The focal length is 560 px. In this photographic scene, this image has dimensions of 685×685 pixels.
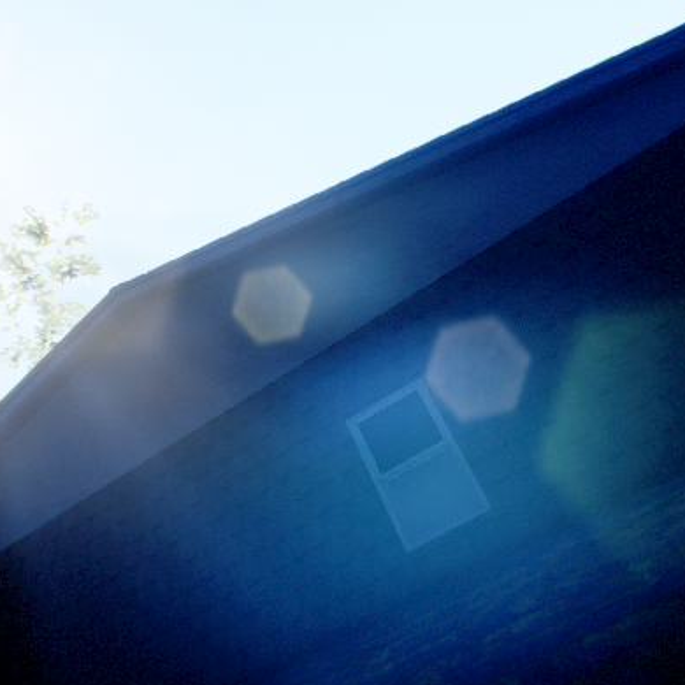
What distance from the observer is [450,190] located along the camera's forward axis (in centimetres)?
681

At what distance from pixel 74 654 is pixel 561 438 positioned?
665cm

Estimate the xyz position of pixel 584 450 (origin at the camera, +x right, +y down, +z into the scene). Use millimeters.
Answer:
(2436, 1080, 5603)

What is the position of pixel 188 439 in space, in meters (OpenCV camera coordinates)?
(-2.01, 1.27, 7.47)

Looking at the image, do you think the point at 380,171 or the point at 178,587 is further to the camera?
the point at 178,587

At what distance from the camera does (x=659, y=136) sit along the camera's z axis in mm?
5987

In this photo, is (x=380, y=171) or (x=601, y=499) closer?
(x=601, y=499)

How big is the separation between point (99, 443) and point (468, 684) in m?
6.17

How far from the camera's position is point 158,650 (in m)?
6.95

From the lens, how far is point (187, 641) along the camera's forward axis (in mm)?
6835

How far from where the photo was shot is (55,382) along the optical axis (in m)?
8.36

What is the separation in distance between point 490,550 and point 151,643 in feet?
14.2

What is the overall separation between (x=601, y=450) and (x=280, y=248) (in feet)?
15.2

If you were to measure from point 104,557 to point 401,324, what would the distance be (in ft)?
16.3

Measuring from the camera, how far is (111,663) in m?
7.17

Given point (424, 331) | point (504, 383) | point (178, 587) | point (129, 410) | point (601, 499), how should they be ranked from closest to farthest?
point (601, 499) < point (504, 383) < point (424, 331) < point (178, 587) < point (129, 410)

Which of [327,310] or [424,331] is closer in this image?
[424,331]

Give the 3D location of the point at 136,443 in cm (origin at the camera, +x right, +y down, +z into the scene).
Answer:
(-280, 137, 779)

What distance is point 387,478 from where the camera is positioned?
6366mm

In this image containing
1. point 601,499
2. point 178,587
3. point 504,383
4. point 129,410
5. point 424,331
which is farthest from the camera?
point 129,410

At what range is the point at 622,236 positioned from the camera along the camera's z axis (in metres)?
5.91

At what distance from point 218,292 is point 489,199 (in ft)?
12.5

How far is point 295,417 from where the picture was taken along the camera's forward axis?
6.94 m
